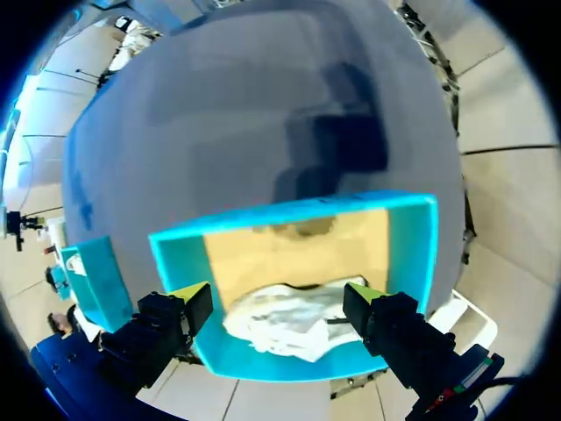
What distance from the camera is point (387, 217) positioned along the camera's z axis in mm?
301

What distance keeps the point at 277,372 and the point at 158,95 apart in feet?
2.213

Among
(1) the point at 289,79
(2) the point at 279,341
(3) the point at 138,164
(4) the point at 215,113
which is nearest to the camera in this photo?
(2) the point at 279,341

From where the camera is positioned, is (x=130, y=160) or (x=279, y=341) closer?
(x=279, y=341)

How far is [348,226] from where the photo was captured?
31.3 centimetres

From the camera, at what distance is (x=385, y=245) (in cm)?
30.8

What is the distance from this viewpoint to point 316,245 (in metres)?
0.325

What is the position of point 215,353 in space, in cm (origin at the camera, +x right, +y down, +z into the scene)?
(-12.8, 27.9, 27.9)

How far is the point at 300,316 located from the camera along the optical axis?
259 millimetres

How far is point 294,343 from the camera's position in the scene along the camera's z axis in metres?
0.245

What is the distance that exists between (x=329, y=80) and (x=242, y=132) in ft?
0.652

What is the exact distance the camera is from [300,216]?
0.183 metres

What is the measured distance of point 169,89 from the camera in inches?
12.60

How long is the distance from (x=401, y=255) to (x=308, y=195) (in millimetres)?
196

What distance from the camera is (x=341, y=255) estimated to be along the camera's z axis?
0.322 meters

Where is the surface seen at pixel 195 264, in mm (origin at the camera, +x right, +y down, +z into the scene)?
(-151, 89, 302)

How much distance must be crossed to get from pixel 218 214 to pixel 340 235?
0.229 metres

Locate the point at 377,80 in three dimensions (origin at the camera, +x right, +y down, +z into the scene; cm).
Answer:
(20.0, -27.3, 26.2)

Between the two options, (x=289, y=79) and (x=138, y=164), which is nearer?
(x=289, y=79)

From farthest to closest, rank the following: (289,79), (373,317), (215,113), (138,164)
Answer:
(138,164) > (215,113) > (289,79) > (373,317)

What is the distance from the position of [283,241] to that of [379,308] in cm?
26.6

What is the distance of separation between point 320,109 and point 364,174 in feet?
0.464

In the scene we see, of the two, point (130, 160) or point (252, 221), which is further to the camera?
point (130, 160)
